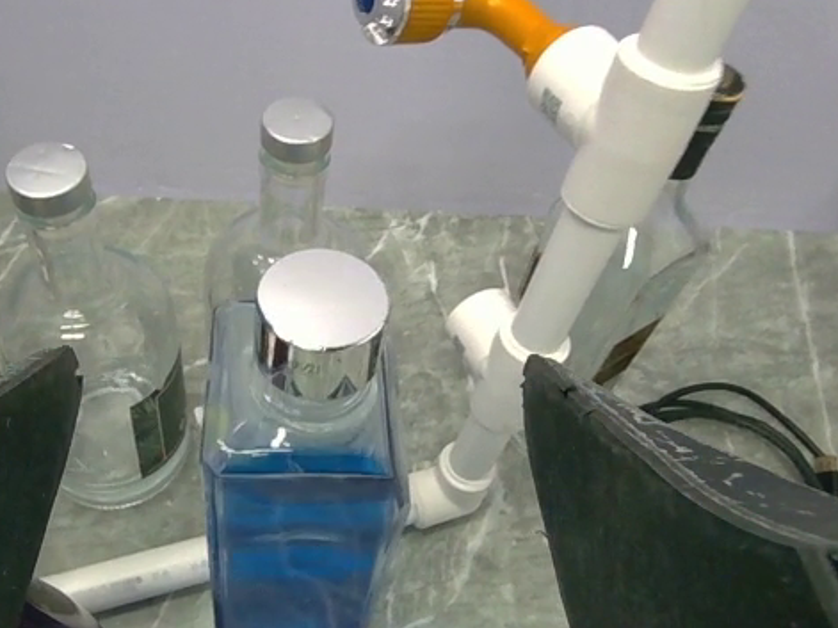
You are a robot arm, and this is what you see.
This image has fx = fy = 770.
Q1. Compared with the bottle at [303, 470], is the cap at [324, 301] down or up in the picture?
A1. Up

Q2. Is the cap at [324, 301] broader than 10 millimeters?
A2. Yes

